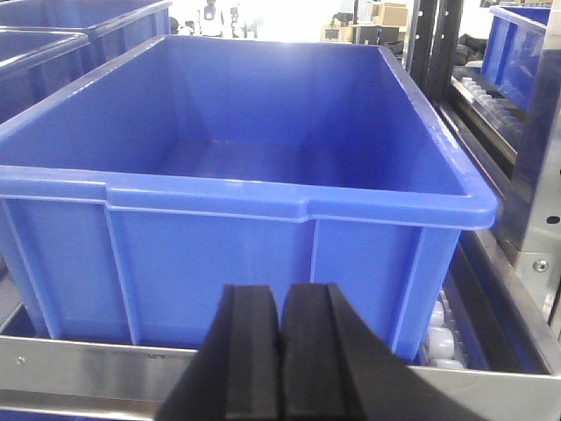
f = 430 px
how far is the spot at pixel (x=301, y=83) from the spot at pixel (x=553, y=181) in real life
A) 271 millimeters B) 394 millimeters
B
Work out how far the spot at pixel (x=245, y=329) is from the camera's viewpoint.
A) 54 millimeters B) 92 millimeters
B
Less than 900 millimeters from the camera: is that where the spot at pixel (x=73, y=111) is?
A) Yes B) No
A
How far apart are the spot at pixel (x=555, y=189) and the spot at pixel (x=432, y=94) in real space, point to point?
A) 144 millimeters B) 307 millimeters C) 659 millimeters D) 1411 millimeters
C
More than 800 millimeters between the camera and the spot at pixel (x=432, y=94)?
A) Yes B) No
A
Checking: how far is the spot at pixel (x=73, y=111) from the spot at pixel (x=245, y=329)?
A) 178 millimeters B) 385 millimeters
B
